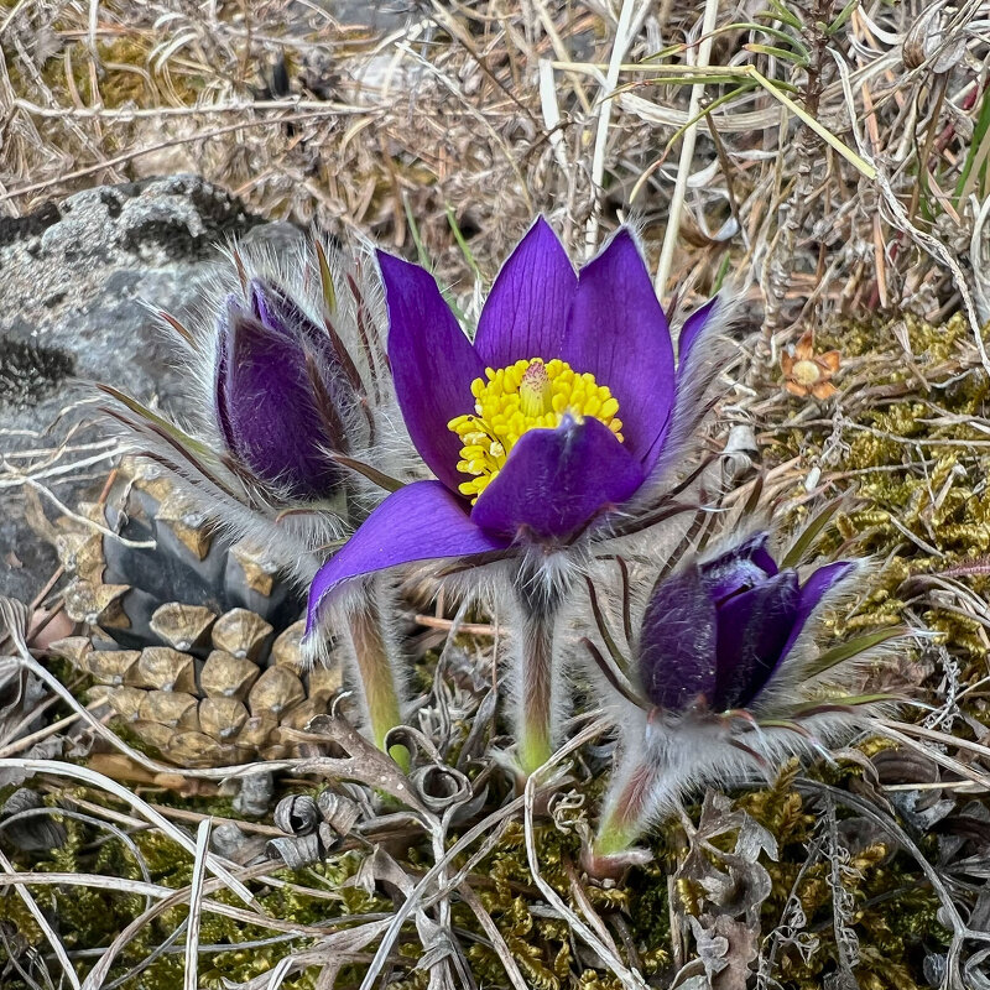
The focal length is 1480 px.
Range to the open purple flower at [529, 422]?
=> 189 millimetres
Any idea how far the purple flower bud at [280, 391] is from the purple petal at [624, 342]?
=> 45 millimetres
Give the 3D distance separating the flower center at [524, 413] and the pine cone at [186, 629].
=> 85 millimetres
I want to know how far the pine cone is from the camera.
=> 246 millimetres
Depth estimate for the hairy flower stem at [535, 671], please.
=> 204 millimetres
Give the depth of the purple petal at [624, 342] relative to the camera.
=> 194 millimetres
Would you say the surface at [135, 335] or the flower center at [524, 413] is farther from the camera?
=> The surface at [135, 335]
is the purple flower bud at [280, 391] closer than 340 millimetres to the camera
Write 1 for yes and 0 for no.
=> 1
